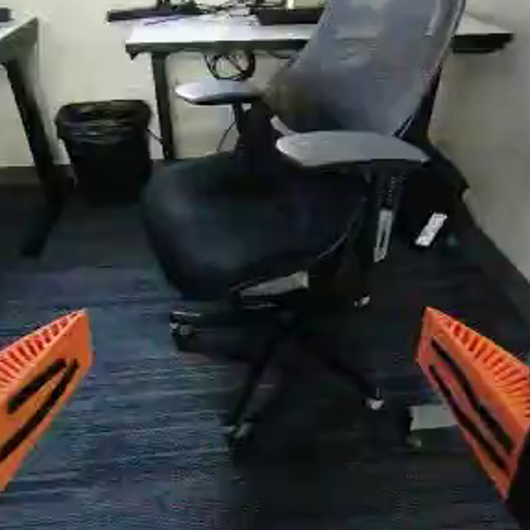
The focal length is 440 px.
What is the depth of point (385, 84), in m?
0.835
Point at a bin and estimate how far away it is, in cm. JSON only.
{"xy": [108, 150], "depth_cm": 185.2}
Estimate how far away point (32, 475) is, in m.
1.012
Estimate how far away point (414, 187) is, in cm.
170.8
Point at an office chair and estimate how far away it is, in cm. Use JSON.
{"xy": [259, 222], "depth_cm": 91.2}
